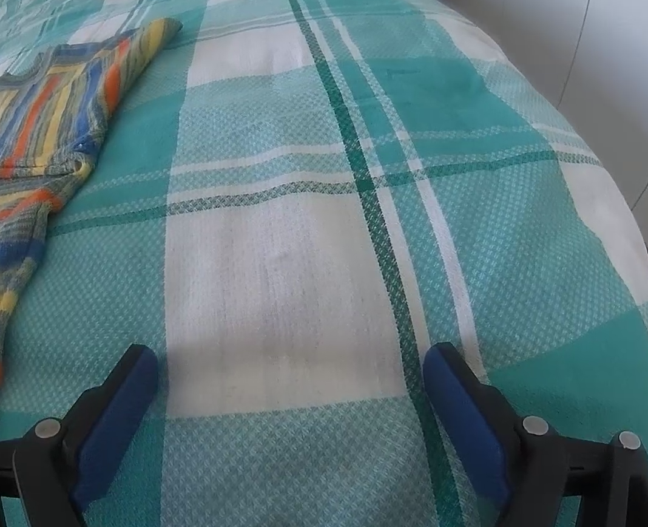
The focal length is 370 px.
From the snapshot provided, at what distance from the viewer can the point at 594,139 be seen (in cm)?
75.6

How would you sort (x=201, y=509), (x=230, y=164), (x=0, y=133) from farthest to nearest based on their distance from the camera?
(x=0, y=133) → (x=230, y=164) → (x=201, y=509)

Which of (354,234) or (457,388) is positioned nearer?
(457,388)

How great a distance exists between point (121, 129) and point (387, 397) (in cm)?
18.4

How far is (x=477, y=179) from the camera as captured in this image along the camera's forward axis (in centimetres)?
13.9

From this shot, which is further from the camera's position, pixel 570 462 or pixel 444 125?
pixel 444 125

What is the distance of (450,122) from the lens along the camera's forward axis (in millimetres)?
161

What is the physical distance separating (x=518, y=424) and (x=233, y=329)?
82 mm

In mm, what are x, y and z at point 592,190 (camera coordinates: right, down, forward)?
(126, -32, 139)

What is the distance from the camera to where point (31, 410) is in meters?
0.088

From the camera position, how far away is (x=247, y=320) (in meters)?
0.109

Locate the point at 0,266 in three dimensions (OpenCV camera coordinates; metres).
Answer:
(-0.132, 0.003, 0.112)

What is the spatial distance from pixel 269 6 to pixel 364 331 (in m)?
0.286

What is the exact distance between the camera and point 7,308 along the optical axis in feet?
0.342

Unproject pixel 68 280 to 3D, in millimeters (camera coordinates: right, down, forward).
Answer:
(-96, 7, 117)

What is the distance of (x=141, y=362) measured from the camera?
3.57 inches

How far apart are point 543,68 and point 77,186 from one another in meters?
1.215

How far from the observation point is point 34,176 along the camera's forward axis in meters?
0.160

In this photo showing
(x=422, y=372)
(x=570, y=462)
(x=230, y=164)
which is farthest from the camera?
(x=230, y=164)

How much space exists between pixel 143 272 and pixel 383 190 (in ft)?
0.301

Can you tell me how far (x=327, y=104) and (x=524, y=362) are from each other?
0.141 meters

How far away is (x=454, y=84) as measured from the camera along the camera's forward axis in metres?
0.182

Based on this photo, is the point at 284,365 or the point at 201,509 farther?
the point at 284,365
